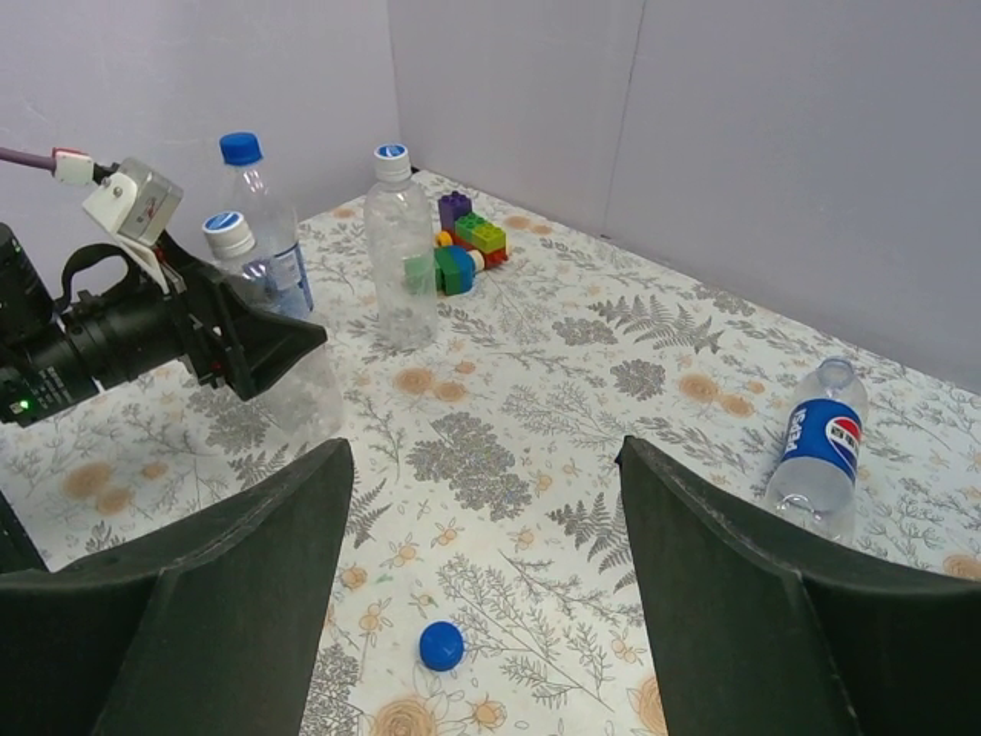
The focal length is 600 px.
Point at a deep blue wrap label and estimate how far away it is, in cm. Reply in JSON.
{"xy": [825, 428], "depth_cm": 48.4}
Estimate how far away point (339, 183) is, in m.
0.960
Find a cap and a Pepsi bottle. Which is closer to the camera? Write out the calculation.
Cap: at (440, 643), depth: about 40.2 cm
Pepsi bottle: at (813, 483), depth: about 45.2 cm
Depths: 40.2 < 45.2
Closer to the camera: cap
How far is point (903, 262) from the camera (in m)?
0.605
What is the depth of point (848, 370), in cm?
54.8
